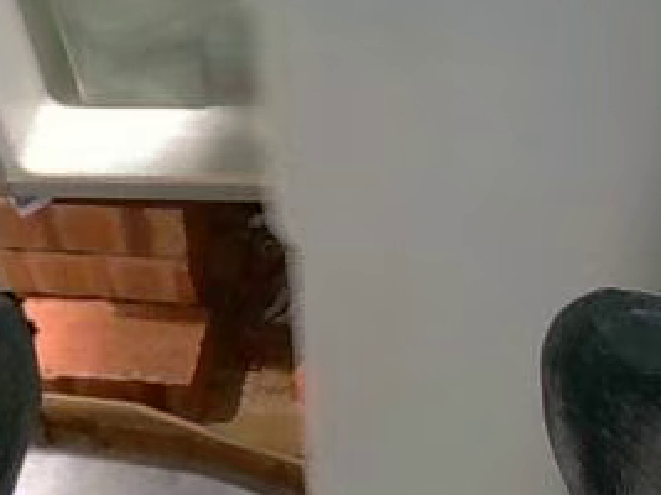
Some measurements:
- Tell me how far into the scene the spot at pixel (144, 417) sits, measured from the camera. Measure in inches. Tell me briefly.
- The range from the camera to the spot at pixel (144, 417) is 34.0 inches.
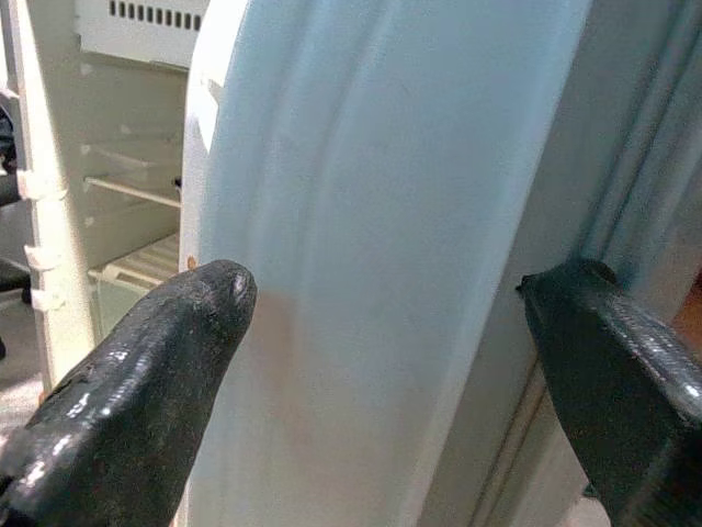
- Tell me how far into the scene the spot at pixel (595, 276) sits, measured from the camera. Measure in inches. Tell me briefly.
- The range from the camera to the spot at pixel (595, 276) is 3.5 inches.
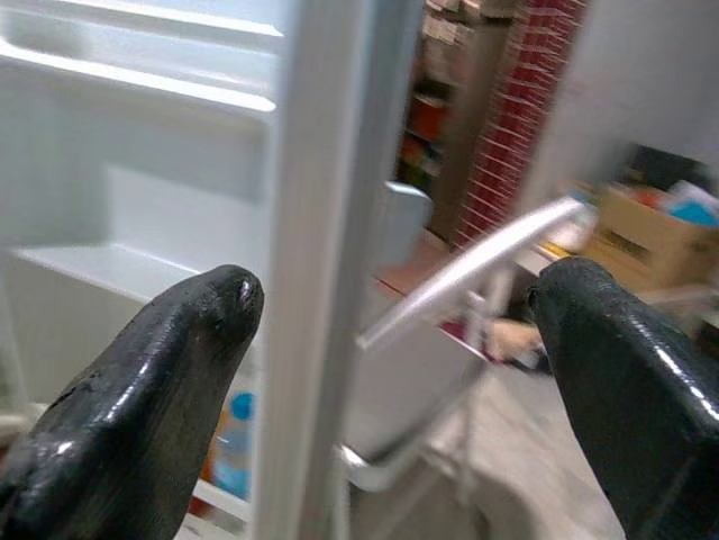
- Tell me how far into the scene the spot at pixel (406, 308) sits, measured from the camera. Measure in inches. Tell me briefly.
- The range from the camera to the spot at pixel (406, 308) is 17.8 inches.
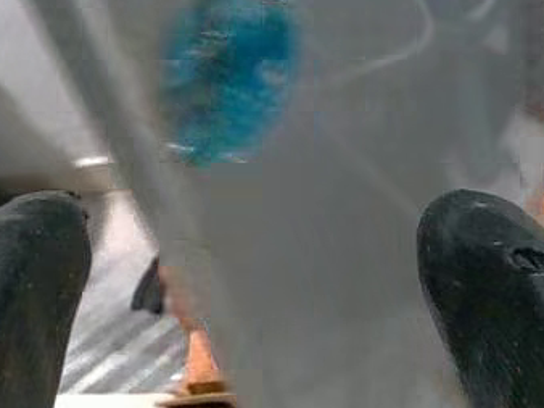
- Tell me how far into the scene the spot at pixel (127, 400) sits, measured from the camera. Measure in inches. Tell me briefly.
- The range from the camera to the spot at pixel (127, 400) is 39.6 inches.
